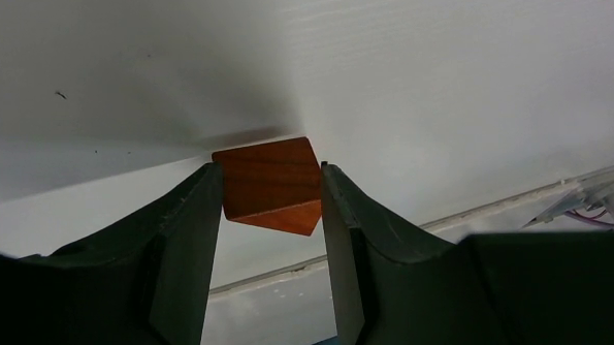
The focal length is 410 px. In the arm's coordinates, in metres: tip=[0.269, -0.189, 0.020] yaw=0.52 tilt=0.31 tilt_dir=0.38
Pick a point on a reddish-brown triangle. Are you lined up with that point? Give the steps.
Reddish-brown triangle: pixel (270, 179)
Spot straight below the gripper: (257, 134)
Gap right in the picture: about 0.000 m
Gap up in the picture: about -0.007 m
Picture right, in the arm's axes = (cos(yaw), sin(yaw)) = (cos(0.52), sin(0.52)) = (0.868, 0.497)
Picture up, in the arm's axes = (-sin(yaw), cos(yaw)) = (-0.497, 0.868)
Move = gap right * picture right + gap up * picture up = 0.000 * (0.868, 0.497) + (-0.007) * (-0.497, 0.868) = (0.003, -0.006) m
Goal = tip + move = (0.269, -0.189) + (0.003, -0.006) = (0.272, -0.195) m
Distance to move = sqrt(0.003^2 + (-0.006)^2) = 0.007 m
Lined up (within 0.02 m)? 0.007 < 0.02, so yes
